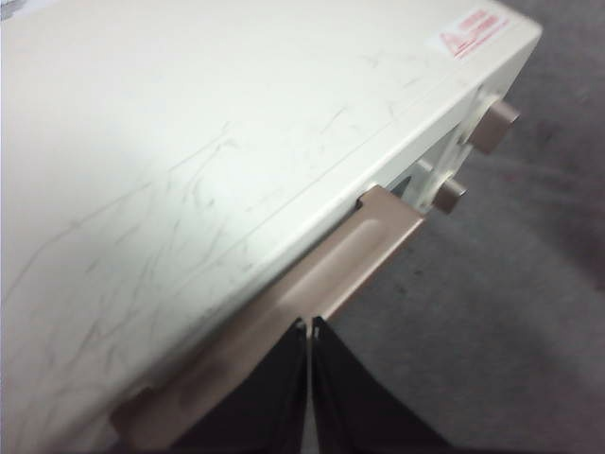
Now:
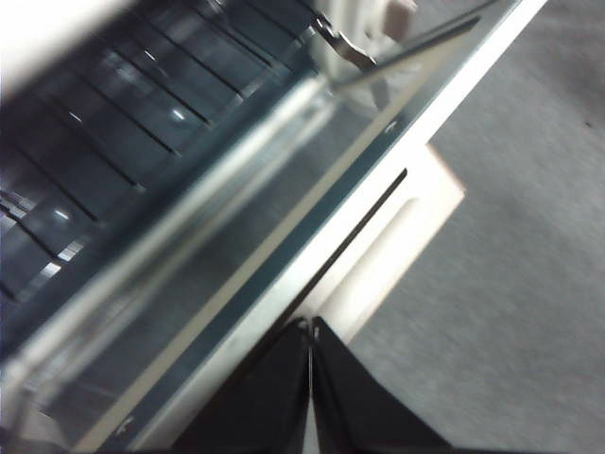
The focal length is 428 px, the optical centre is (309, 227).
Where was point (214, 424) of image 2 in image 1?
on the gripper
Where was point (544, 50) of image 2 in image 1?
[556, 221]
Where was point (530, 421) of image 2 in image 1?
out of view
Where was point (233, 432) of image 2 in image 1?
on the gripper
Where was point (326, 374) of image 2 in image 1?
on the gripper
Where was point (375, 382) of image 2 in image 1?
on the gripper
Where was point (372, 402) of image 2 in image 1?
on the gripper
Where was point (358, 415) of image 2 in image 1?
on the gripper
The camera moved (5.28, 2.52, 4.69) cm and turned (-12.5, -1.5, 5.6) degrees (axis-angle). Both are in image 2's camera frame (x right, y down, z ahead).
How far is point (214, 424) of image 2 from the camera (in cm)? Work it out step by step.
Match in image 1: it moves with the camera, so can't triangulate
Estimated depth ≈ 7.2 cm
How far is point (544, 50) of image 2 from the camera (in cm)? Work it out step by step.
Match in image 1: (556, 221)
Lens distortion: small
Without the rotation = (556, 221) rotated by (12.5, 1.5, -5.6) degrees = (573, 99)
Shift in y = 99 − 50 = 49 px
Pixels from centre = 99 − 227 = -128 px
Depth = (focal length × move down − pixels from centre × move ahead) ÷ shift = (428 × 2.52 − (-128) × 4.69) ÷ 49 = (1078.56 − (-600.32)) ÷ 49 = 1678.88 ÷ 49 = 34.3 cm
